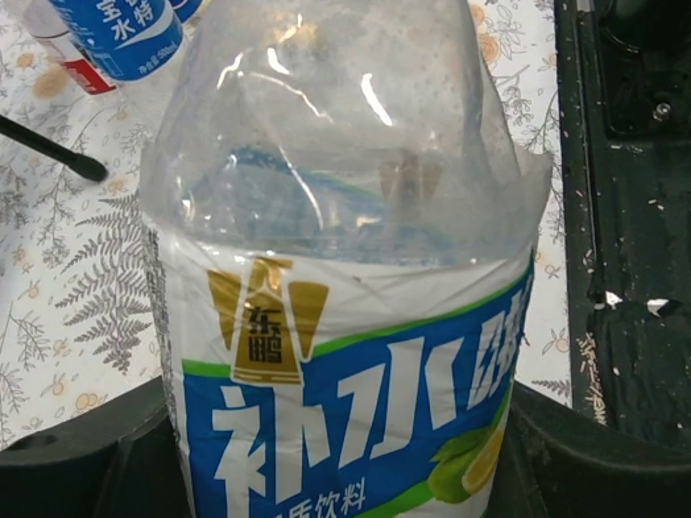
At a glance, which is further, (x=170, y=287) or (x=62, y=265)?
(x=62, y=265)

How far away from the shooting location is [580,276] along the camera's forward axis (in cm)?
34.0

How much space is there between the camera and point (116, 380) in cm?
36.0

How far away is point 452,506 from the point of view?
0.255ft

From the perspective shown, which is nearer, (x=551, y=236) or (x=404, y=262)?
(x=404, y=262)

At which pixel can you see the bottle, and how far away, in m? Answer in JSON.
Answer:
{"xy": [356, 361], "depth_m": 0.066}

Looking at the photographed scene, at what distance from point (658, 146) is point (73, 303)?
449 mm

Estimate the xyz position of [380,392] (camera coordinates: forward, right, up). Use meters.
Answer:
(0.068, 0.005, -0.018)

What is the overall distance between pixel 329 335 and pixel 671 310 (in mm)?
327

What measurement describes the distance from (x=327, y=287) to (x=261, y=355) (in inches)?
0.51

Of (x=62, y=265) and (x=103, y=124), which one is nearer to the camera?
(x=62, y=265)

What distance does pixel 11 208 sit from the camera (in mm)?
450

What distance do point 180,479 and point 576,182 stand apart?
1.150 feet

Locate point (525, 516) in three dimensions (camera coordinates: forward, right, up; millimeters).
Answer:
(80, 29, -41)

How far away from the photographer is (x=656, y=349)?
12.24 inches

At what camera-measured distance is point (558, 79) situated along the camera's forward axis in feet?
1.34

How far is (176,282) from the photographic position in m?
0.07

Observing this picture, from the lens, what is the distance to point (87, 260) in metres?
0.41
